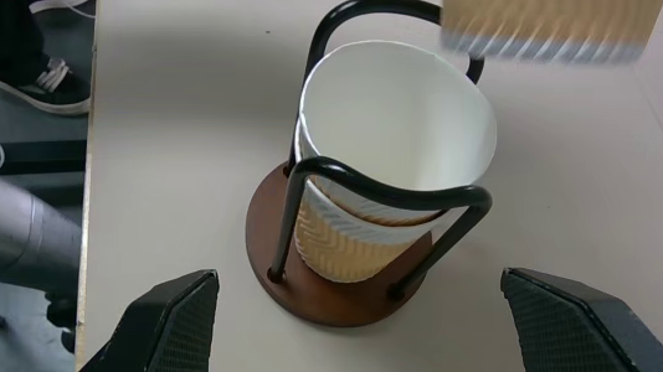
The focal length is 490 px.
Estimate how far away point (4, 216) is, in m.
0.44
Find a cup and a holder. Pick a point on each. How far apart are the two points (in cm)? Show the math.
Cup: pixel (387, 109), depth ≈ 21.3 cm
Holder: pixel (319, 300), depth ≈ 26.2 cm
Difference in the image plane ≈ 9.4 cm
Depth difference = 26.2 - 21.3 = 4.9 cm
Straight-line distance = √(difference in the image plane² + depth difference²) = √(9.4² + 4.9²) = 10.6 cm
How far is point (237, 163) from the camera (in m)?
0.30
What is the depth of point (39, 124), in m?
1.13
